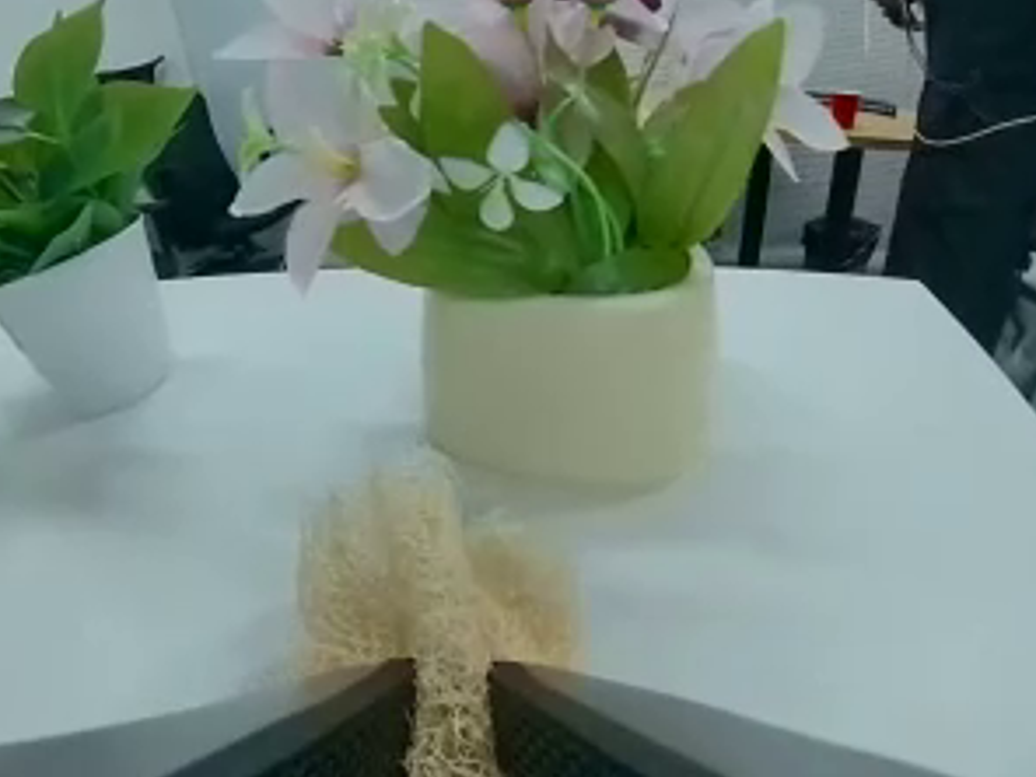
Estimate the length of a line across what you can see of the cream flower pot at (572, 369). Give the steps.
Real size ≈ 10.6 cm
Opposite edges: (425, 374), (712, 374)
Size in pixels = 712 − 425 = 287 px
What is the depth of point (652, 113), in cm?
14.9
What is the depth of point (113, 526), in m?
0.208
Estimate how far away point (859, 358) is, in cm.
24.3
